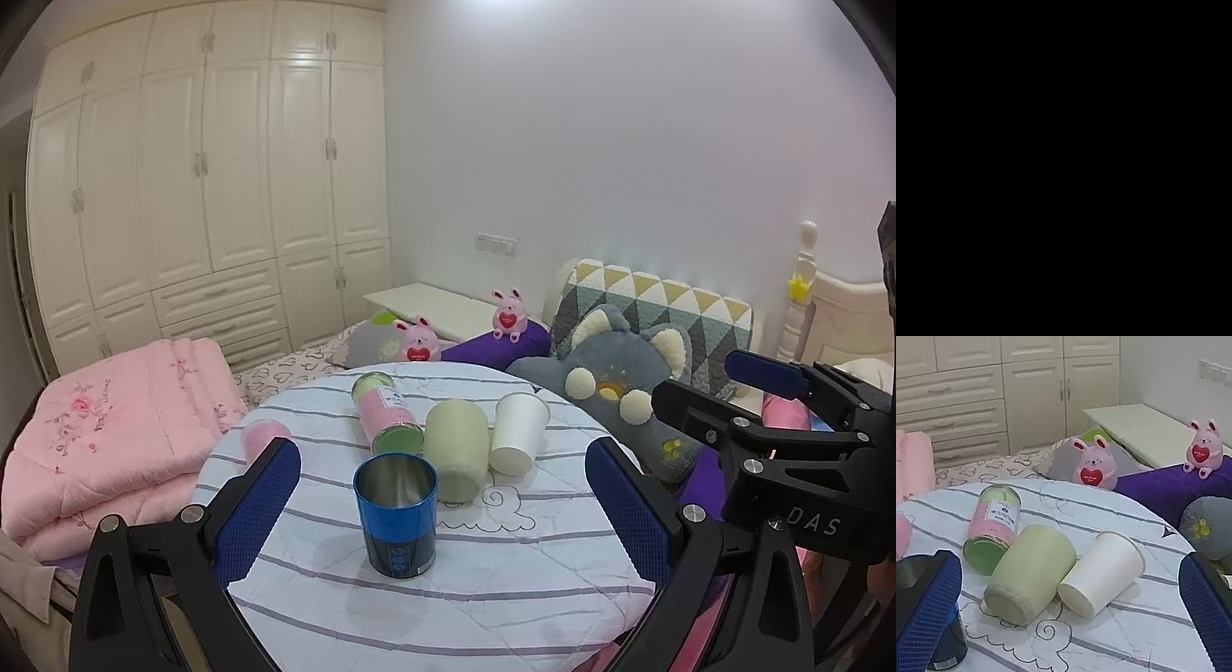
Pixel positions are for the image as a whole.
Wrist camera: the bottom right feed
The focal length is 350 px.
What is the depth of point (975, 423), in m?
2.117
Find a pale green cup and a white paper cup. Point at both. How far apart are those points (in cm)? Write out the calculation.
Pale green cup: pixel (1031, 572), depth ≈ 35.7 cm
White paper cup: pixel (1102, 579), depth ≈ 35.7 cm
Difference in the image plane ≈ 7.6 cm
Depth difference = 35.7 - 35.7 = 0.0 cm
Total distance = √(difference in the image plane² + depth difference²) = √(7.6² + 0.0²) = 7.6 cm
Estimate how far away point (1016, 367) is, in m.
2.075
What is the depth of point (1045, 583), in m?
0.357
